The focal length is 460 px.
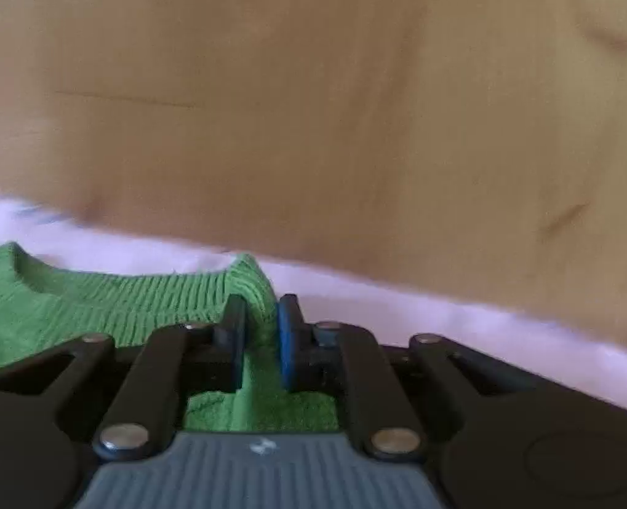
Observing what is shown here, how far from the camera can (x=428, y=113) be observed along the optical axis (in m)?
0.144

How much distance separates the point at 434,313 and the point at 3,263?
0.605 ft

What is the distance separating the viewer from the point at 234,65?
150 mm

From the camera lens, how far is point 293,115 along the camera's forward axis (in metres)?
0.156

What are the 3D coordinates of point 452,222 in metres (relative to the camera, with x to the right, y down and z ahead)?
(0.051, -0.011, 0.164)

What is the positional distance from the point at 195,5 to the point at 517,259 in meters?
0.148

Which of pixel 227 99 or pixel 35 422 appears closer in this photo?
pixel 35 422

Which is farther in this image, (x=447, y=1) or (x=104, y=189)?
(x=104, y=189)

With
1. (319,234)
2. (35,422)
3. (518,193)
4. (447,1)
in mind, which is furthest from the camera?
(319,234)

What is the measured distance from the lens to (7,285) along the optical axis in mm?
169

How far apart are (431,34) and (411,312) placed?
102 mm

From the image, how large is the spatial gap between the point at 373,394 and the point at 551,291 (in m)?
0.127

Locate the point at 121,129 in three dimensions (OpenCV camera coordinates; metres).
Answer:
(-0.080, -0.051, 0.177)

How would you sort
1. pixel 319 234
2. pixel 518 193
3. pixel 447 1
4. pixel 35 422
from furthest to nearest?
pixel 319 234 → pixel 518 193 → pixel 447 1 → pixel 35 422

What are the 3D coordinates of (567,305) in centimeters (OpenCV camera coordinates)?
(10.4, 2.3, 16.9)

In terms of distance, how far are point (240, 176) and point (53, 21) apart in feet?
0.344

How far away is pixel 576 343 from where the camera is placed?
0.551ft

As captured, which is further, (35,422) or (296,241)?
(296,241)

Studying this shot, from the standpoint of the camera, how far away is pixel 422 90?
0.458ft

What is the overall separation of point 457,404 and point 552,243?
11.3 centimetres

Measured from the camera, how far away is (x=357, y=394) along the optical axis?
0.240 ft

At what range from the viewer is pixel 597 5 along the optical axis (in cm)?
10.8

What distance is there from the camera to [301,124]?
157 mm
